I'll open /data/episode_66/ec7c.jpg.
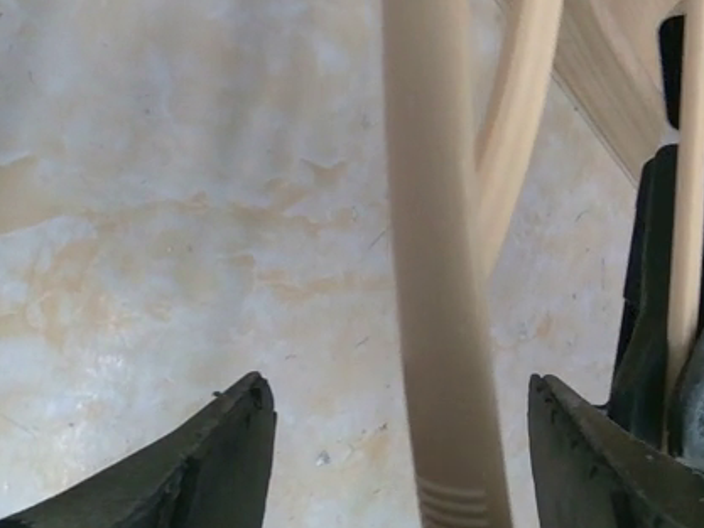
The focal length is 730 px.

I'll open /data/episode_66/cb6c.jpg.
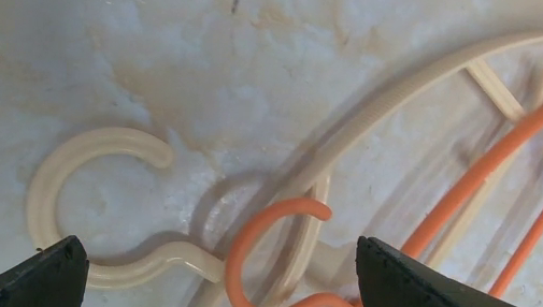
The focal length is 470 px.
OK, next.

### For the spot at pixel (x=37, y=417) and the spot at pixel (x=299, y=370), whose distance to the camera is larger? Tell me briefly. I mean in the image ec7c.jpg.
The spot at pixel (x=299, y=370), I'd say.

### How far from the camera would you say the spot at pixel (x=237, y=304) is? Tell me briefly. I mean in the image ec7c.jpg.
13.4 inches or so.

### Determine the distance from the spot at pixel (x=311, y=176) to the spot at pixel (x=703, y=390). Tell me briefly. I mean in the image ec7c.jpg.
Close to 9.7 inches.

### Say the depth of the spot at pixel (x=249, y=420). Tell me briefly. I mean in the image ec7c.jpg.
4.8 inches from the camera.

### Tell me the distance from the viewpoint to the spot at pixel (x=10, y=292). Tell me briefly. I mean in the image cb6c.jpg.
Roughly 3.5 inches from the viewpoint.

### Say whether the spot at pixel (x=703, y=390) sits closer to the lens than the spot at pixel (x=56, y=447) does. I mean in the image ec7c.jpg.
yes

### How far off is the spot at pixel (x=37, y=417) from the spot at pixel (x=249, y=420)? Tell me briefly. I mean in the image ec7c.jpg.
~7.9 inches

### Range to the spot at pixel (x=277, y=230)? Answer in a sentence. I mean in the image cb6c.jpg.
The camera is 8.7 inches from the spot at pixel (x=277, y=230).

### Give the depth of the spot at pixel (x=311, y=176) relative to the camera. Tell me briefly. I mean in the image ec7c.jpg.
Maybe 14.2 inches.

